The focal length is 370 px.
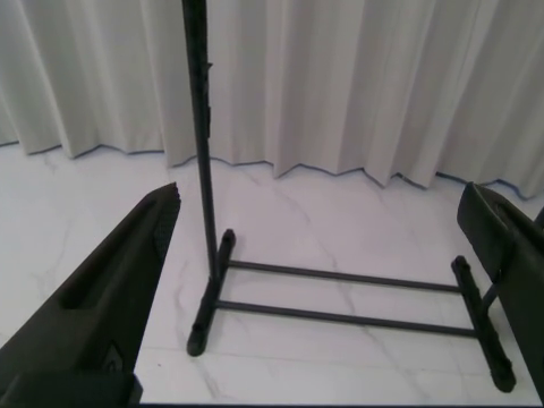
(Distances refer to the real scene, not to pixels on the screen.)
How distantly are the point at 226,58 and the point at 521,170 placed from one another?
3.994 feet

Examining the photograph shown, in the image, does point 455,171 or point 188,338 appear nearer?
point 188,338

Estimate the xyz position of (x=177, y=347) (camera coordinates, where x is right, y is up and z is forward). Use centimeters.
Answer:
(-21.8, -33.4, 86.5)

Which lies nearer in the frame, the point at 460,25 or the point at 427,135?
the point at 460,25

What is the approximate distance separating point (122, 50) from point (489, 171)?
1433 millimetres

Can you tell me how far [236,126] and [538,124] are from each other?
1.119m

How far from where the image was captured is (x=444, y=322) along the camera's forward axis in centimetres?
95.7

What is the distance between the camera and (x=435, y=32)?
44.13 inches

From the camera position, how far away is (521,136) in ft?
4.383

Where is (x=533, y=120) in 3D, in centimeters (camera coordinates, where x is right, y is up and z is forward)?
(96.2, 30.7, 129.5)

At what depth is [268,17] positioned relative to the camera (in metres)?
1.171

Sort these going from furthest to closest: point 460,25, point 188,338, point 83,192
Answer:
point 83,192, point 460,25, point 188,338

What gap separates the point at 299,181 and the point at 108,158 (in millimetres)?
762

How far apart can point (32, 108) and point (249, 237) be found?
95.2 cm

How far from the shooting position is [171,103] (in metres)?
1.323

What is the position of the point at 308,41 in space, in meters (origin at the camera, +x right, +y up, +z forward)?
(0.123, 0.536, 1.203)

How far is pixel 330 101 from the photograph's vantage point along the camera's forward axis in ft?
4.303

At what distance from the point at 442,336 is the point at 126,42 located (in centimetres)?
131.8

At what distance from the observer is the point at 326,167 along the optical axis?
147.0cm

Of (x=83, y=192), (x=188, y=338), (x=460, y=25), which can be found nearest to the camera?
(x=188, y=338)

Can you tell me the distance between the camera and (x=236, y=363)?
0.841m

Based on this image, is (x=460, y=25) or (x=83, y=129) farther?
(x=83, y=129)

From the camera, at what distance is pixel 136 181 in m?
1.374
